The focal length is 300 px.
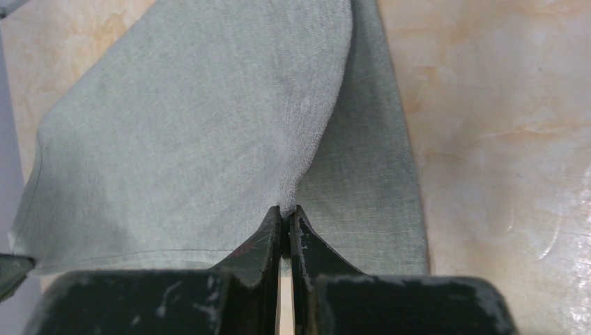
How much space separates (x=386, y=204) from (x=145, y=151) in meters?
0.256

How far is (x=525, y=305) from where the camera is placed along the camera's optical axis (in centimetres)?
14.5

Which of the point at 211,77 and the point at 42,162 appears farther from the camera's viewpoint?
the point at 42,162

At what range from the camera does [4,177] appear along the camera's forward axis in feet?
2.091

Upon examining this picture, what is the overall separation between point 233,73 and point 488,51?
17.0 centimetres

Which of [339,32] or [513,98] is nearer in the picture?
[513,98]

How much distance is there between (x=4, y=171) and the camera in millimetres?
636

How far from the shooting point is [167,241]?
31.2 cm

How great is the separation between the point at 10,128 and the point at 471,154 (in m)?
0.855

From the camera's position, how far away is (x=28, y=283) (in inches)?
27.38

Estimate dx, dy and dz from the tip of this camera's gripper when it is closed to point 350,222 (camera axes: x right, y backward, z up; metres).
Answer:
(0.039, -0.046, -0.014)

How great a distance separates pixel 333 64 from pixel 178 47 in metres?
0.158

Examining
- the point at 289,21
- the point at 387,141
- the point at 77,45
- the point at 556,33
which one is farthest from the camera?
the point at 77,45

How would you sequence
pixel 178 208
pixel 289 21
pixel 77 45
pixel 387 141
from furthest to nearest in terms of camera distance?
pixel 77 45, pixel 178 208, pixel 289 21, pixel 387 141

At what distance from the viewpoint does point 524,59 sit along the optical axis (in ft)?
0.435

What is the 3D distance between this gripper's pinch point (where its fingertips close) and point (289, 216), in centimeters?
2.2

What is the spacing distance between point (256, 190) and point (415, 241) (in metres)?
0.121

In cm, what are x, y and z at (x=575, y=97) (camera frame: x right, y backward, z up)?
(11.7, -12.5, 3.0)

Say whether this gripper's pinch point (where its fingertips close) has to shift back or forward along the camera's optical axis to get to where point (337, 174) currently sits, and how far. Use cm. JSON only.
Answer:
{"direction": "forward", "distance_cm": 4.5}

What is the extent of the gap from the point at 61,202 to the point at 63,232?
39 millimetres

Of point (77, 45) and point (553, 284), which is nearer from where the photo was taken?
point (553, 284)

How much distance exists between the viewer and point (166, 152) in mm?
296

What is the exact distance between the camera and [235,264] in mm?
78

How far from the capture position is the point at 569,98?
126mm

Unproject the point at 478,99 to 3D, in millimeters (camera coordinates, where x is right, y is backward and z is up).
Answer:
(89, -145, 34)

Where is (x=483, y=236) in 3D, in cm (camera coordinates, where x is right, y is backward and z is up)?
(9.6, -15.2, -3.4)

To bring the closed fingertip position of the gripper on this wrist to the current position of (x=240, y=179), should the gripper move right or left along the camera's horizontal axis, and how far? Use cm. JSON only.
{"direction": "left", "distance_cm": 4.1}
